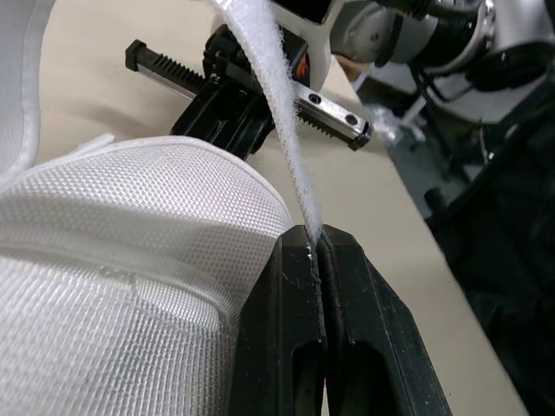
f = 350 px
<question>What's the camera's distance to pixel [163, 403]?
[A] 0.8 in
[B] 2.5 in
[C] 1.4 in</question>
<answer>[B]</answer>
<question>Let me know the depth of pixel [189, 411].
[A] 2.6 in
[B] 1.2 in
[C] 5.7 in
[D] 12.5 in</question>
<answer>[A]</answer>
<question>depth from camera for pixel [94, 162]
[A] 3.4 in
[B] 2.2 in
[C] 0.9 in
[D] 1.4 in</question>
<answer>[A]</answer>
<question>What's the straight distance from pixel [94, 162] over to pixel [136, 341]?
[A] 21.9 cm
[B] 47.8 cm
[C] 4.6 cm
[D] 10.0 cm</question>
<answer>[C]</answer>
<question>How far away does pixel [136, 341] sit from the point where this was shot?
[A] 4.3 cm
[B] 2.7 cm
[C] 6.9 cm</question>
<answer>[C]</answer>
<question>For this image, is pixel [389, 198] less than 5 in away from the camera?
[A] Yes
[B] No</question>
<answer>[B]</answer>
